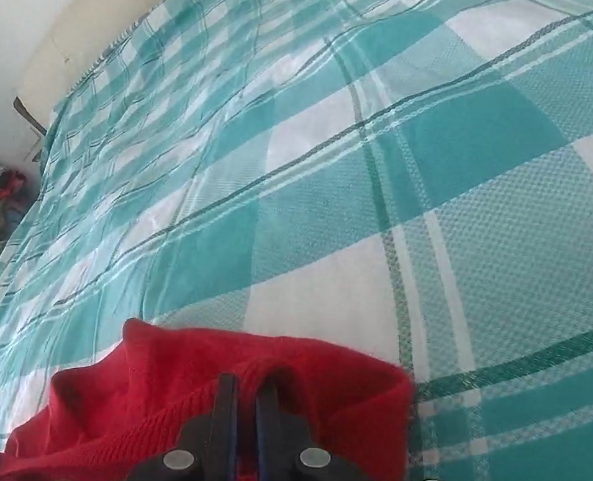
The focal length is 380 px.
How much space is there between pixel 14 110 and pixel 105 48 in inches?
33.21

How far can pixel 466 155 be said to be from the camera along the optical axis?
168 millimetres

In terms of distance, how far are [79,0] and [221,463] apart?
1651 millimetres

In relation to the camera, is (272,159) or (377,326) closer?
(377,326)

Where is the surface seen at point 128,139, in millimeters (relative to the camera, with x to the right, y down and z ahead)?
(-360, -232, 766)

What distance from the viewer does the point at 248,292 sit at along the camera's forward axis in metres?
0.201

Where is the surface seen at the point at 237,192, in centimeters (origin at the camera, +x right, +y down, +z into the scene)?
(-4.3, -3.6, 28.0)

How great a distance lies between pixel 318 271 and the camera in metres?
0.181

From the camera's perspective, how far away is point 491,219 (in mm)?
140

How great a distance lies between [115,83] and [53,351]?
43.09 inches

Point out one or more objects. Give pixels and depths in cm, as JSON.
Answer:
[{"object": "teal-and-white checked bedspread", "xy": [487, 183], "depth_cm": 15.1}]

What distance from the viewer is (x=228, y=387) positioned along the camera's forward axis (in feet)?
0.347

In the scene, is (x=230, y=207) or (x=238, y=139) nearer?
(x=230, y=207)

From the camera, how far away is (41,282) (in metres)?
0.530

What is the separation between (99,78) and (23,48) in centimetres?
63.7

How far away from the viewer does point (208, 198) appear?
0.303 m

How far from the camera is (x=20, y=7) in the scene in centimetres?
113.9

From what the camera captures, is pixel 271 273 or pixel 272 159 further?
pixel 272 159
